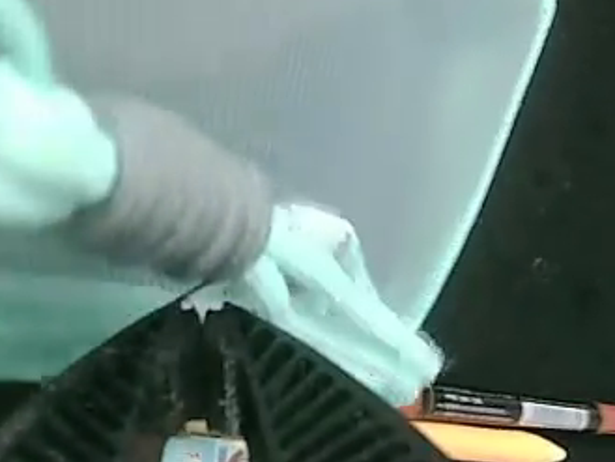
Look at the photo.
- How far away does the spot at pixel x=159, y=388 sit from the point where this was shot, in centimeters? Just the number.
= 11.6
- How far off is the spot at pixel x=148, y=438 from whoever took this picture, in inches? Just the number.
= 4.3
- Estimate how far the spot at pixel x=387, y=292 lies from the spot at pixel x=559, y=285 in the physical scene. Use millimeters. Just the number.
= 69
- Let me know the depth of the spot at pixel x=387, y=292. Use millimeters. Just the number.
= 260
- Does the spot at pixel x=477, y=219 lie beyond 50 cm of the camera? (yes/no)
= No.
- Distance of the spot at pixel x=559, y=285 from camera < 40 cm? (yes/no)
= Yes.
